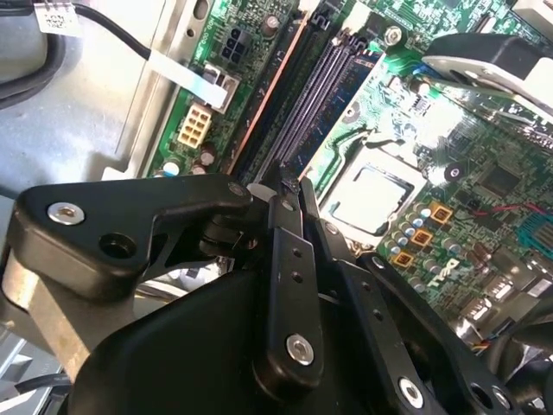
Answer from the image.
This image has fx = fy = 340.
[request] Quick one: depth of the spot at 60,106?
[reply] Somewhere near 18.0 cm.
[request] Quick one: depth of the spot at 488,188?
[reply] Somewhere near 20.4 cm.
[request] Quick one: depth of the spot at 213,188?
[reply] Somewhere near 10.7 cm.
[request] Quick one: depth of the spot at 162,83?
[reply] Somewhere near 17.5 cm.
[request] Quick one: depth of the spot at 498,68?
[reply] Somewhere near 10.7 cm.
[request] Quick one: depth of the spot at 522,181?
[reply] Somewhere near 20.6 cm.
